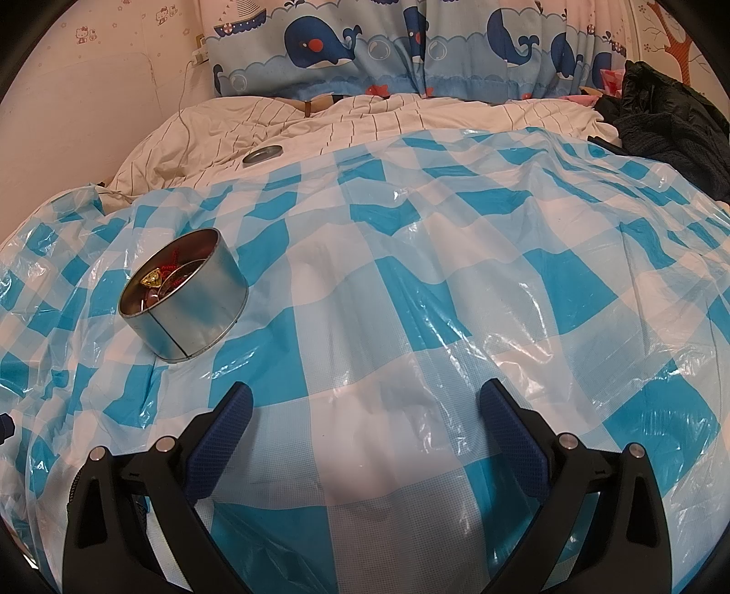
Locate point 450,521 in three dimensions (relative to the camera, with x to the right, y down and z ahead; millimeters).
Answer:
(29, 74, 73)

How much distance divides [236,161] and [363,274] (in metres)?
0.653

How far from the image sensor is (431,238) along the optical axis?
0.173m

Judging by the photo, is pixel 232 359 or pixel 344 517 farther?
pixel 232 359

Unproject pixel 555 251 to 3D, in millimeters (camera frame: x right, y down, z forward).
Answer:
(125, -37, 153)

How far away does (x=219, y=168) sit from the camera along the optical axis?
57.7cm

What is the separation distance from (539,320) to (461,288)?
0.151 feet

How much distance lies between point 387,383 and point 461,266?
80mm

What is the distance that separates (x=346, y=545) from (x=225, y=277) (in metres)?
0.169

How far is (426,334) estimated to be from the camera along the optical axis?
124mm

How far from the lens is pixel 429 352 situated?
0.386 feet

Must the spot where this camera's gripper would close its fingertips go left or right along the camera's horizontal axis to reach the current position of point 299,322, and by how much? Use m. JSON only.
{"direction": "left", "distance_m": 0.038}

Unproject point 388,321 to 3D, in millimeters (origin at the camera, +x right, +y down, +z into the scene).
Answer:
(10, 7, 129)

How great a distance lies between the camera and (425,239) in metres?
0.174

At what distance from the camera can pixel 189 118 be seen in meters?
0.611

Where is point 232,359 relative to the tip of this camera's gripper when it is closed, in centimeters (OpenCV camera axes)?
(-7.9, -0.6, 2.0)

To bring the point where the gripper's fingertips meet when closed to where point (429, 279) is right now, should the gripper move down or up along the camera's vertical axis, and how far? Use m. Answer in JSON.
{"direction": "up", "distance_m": 0.051}

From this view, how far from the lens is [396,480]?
89 millimetres

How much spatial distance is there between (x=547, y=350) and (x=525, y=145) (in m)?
0.333

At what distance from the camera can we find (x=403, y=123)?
1.783 ft

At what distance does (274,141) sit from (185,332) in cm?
67.7

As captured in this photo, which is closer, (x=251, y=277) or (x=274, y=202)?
(x=251, y=277)

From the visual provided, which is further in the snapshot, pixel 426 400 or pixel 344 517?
pixel 426 400

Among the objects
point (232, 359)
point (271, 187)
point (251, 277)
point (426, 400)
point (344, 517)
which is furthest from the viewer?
point (271, 187)

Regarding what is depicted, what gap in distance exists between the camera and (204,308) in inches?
6.18

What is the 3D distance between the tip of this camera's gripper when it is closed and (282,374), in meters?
0.044

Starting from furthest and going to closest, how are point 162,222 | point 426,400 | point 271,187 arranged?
point 271,187 → point 162,222 → point 426,400
